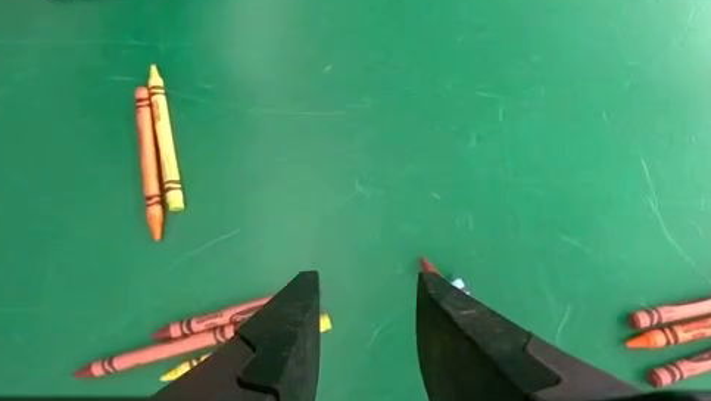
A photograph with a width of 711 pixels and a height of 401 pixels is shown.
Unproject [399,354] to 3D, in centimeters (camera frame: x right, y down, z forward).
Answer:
(2.2, 7.9, 24.5)

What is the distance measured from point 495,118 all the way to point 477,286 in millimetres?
96

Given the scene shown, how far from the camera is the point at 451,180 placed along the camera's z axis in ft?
0.886

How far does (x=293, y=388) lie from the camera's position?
6.2 centimetres

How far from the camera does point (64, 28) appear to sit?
11.77 inches

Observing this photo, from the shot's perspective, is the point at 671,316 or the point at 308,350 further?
the point at 671,316

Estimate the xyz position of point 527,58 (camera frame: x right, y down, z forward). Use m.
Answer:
(0.101, -0.083, 0.289)

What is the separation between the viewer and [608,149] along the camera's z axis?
274mm

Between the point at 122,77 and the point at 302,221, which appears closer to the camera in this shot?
the point at 302,221

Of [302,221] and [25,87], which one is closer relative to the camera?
[302,221]

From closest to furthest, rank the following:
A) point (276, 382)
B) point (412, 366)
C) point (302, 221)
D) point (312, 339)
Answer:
point (276, 382)
point (312, 339)
point (412, 366)
point (302, 221)

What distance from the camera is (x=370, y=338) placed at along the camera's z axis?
248mm

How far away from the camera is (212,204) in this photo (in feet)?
0.877

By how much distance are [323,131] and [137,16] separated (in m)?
0.144

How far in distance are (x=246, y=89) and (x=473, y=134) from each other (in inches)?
5.33

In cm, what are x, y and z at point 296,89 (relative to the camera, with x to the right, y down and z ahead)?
(-3.5, -6.6, 28.6)

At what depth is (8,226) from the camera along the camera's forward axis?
26.5 centimetres

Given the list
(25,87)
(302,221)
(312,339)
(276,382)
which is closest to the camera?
(276,382)

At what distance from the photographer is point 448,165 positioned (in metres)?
0.272

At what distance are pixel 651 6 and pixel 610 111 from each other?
0.074 metres

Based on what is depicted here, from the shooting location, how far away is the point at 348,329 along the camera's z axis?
249mm

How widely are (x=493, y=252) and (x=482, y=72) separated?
106 millimetres

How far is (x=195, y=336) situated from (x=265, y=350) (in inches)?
7.71
